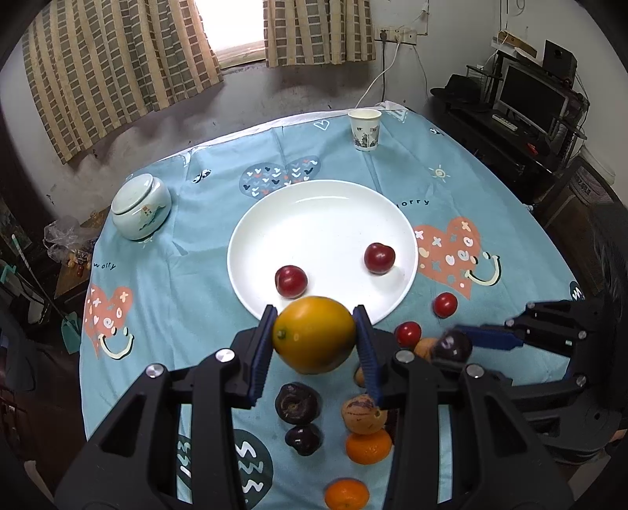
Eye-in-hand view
Prompt: Report the point-to-point distance between the white plate at [326, 212] and the large yellow-orange fruit at [314, 334]. [inches] Digits only.
Response: 11.9

Prompt: Please compute the straight-line distance between pixel [424, 206] and pixel [388, 251]. [inches] Digits only.
Response: 6.1

Prompt: Depth check: is the large yellow-orange fruit at [314, 334] in front of the lidded ceramic jar at [140, 206] from the camera's point of view? Answer yes or no.
Response: Yes.

